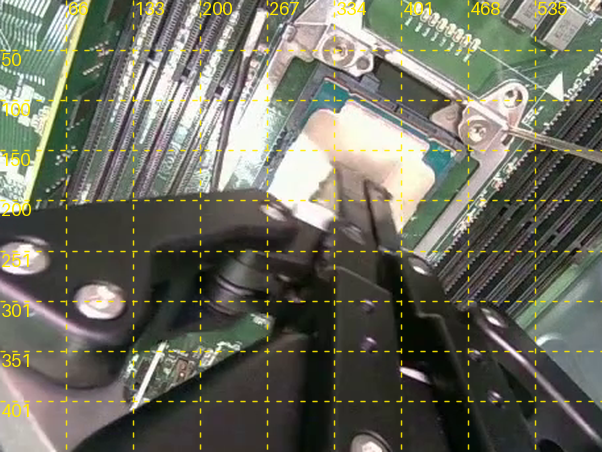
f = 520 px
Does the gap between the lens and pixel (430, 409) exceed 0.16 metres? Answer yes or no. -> no
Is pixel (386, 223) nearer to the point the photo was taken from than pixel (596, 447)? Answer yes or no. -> no
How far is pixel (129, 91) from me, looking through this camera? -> Somewhere near 0.156 metres.
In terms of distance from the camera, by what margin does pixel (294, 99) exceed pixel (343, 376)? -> My estimate is 0.084 metres.
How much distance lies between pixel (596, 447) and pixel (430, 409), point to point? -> Best guess: 0.033 metres.
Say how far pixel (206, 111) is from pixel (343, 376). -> 0.109 metres or so.
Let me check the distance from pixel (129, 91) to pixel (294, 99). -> ~0.049 metres
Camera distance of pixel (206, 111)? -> Approximately 0.159 metres.
